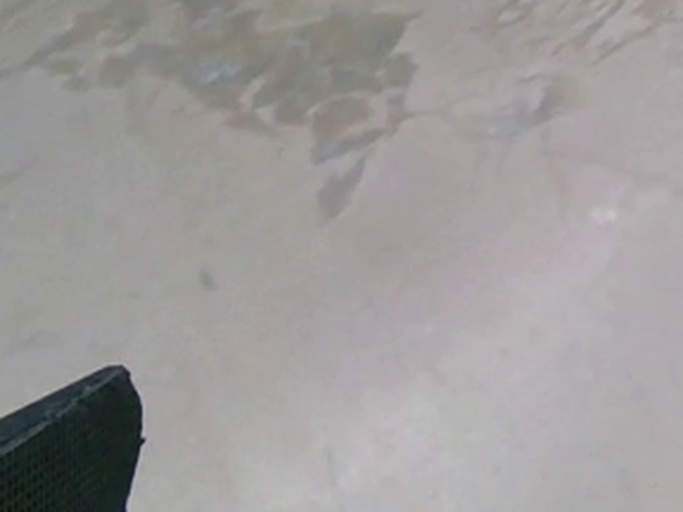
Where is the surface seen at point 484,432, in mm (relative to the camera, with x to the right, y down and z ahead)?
(53, 64, 372)

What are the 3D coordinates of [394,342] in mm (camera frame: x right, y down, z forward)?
(22, 33, 395)

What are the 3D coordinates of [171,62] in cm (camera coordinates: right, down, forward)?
(-7.5, -8.9, 48.1)

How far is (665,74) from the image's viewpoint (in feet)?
1.46

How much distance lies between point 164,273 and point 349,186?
8.2 cm

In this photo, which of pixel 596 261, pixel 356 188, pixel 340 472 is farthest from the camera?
pixel 356 188

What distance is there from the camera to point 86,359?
1.342ft

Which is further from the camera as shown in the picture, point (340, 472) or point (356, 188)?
point (356, 188)

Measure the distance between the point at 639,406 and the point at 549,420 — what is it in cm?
3.4

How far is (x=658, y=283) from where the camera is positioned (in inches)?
15.50

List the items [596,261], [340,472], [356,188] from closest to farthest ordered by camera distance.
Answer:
[340,472]
[596,261]
[356,188]

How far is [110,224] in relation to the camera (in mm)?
440

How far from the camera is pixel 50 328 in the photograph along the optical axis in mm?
418

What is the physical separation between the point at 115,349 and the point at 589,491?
0.19 meters

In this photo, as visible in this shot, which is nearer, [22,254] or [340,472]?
[340,472]

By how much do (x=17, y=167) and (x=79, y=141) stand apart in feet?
0.09

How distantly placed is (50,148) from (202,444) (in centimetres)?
15.7

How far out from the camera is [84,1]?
507mm

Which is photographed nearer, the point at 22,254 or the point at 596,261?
the point at 596,261

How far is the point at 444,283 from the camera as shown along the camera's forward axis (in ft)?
1.33

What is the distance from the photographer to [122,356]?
16.04 inches

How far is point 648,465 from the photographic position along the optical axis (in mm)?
358

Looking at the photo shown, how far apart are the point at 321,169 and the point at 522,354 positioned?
120 mm
